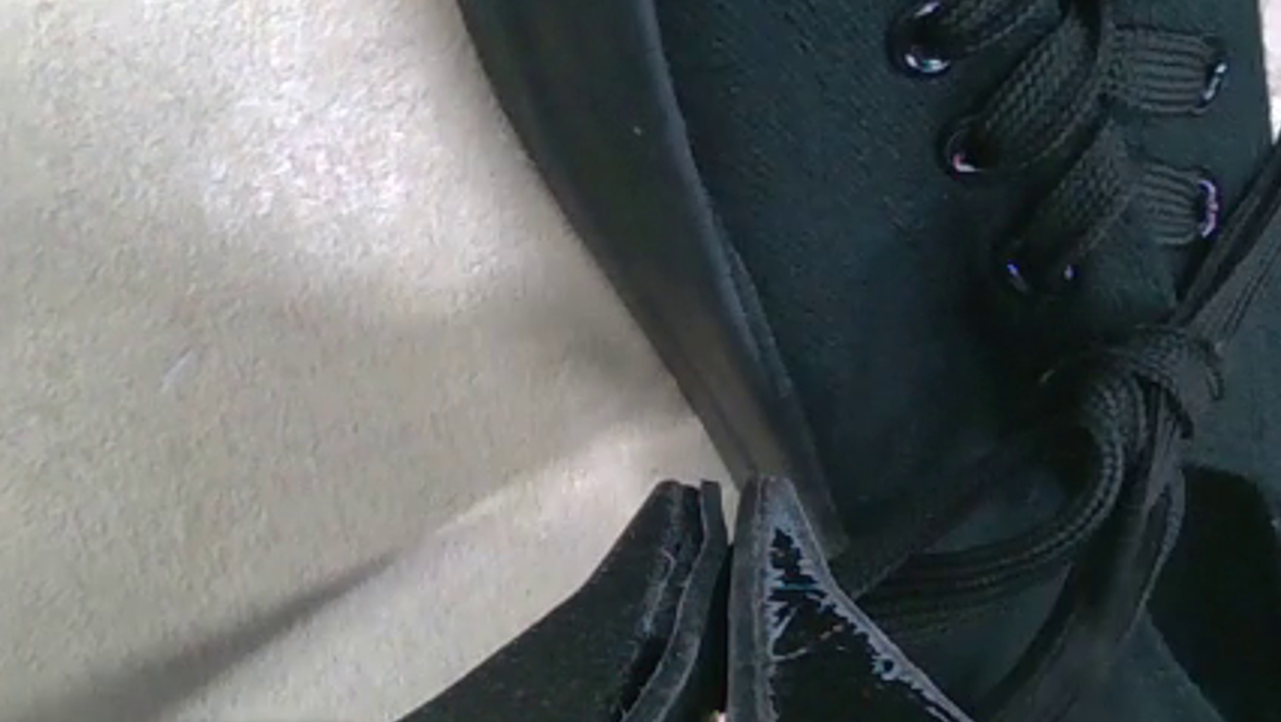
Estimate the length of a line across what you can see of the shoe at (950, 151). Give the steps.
True size ≈ 8.3 cm
Endpoints: (553, 186), (1266, 124)
Apparent size = √((1266 - 553)² + (186 - 124)²) = 716 px
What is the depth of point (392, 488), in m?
0.144
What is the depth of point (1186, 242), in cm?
15.1
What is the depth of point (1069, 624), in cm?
15.0
